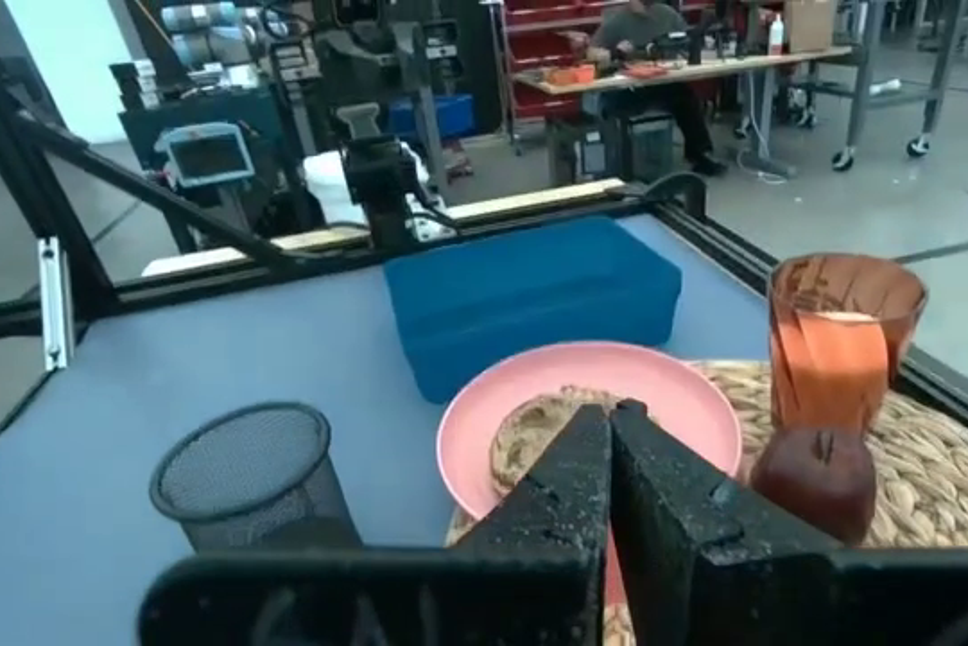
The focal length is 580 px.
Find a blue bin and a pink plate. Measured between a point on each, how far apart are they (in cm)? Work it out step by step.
Blue bin: at (501, 295), depth ≈ 64.5 cm
Pink plate: at (633, 370), depth ≈ 44.5 cm
Offset across the image ≈ 13.6 cm
Depth offset = 64.5 - 44.5 = 20.0 cm
Straight-line distance = √(offset across the image² + depth offset²) = √(13.6² + 20.0²) = 24.2 cm
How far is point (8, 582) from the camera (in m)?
0.370
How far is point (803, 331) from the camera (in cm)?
33.7
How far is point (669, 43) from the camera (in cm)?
312.8
